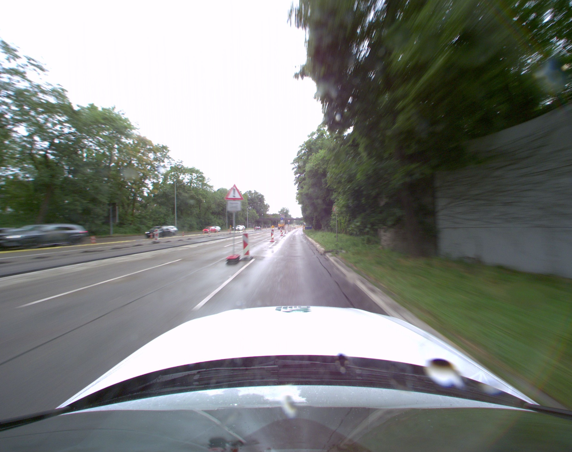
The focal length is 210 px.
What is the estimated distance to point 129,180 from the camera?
3218 cm

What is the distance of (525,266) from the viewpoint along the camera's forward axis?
6.29m

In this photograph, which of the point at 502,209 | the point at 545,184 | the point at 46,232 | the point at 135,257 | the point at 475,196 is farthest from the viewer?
the point at 46,232

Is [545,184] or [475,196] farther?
[475,196]

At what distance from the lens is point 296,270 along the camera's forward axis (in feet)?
24.0

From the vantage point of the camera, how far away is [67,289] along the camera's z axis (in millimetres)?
5241

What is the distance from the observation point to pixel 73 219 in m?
24.3

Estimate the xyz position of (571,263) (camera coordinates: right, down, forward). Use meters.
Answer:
(6.93, 0.95, 5.27)

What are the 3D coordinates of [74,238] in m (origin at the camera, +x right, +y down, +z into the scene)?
(-17.26, 1.06, 17.13)

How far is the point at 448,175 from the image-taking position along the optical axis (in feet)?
25.8

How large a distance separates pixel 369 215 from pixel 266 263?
4377 mm

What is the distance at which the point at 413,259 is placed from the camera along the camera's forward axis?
6.57 meters

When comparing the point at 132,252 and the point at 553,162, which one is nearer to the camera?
the point at 553,162

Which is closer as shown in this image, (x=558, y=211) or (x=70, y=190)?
(x=558, y=211)

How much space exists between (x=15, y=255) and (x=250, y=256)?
42.5 feet

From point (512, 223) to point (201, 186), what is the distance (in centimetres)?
5502

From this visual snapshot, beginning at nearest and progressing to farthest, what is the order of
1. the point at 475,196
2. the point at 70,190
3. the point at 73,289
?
the point at 73,289 → the point at 475,196 → the point at 70,190

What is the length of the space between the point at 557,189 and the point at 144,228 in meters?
42.9

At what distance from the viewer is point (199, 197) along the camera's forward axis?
154 ft

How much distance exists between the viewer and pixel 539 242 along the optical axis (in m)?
5.98

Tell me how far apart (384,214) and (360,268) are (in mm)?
1905

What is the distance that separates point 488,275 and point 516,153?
165 inches

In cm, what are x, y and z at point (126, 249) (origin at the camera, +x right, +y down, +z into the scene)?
(-1093, 162, 1428)
